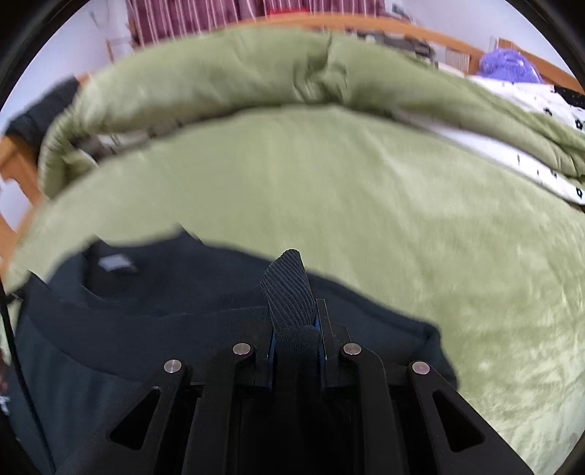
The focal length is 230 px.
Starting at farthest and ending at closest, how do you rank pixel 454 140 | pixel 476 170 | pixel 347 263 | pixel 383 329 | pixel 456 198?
pixel 454 140, pixel 476 170, pixel 456 198, pixel 347 263, pixel 383 329

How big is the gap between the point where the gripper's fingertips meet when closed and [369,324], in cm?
4.6

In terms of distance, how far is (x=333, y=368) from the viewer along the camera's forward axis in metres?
0.071

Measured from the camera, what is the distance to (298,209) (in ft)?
0.677

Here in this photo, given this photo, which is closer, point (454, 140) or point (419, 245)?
point (419, 245)

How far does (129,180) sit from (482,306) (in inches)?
19.36

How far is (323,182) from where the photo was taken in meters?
0.227

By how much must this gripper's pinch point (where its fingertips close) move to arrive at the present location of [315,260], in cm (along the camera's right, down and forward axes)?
(1.3, -2.8, 4.3)

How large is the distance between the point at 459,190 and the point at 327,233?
17.5 cm

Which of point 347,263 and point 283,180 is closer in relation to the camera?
point 347,263

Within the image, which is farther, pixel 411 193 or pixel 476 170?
pixel 476 170

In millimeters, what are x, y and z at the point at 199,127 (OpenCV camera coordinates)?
(-192, -240, 365)

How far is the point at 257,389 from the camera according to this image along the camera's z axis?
0.207ft

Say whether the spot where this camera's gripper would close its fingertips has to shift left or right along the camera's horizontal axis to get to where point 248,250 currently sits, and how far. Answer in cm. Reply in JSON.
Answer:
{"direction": "left", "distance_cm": 4.1}

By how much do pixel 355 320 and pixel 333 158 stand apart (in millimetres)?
196

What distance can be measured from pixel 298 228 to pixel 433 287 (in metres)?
0.121

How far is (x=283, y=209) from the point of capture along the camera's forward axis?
0.681 ft

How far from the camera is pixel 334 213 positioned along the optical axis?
7.87 inches

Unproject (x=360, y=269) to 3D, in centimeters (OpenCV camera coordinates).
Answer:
(4.7, 1.5, 16.3)

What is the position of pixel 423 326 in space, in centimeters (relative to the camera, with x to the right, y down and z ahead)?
(8.4, 5.1, 12.7)

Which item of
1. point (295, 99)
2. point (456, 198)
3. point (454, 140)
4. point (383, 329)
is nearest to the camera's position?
point (383, 329)

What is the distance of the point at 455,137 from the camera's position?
0.276 metres

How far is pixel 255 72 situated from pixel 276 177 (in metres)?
0.271

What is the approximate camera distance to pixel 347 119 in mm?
325

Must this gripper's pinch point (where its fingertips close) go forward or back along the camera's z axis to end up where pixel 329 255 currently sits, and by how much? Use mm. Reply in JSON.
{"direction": "forward", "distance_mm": 44}

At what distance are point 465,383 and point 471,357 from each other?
0.019 metres

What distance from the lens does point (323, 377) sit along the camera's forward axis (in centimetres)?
6.8
